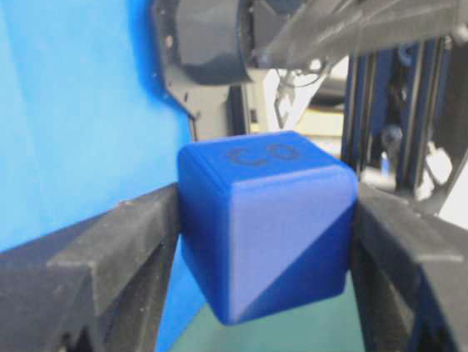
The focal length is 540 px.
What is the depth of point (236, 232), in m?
0.13
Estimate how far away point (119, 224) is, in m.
0.12
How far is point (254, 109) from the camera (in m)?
1.03
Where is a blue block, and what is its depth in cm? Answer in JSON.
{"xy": [267, 203], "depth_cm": 13.2}
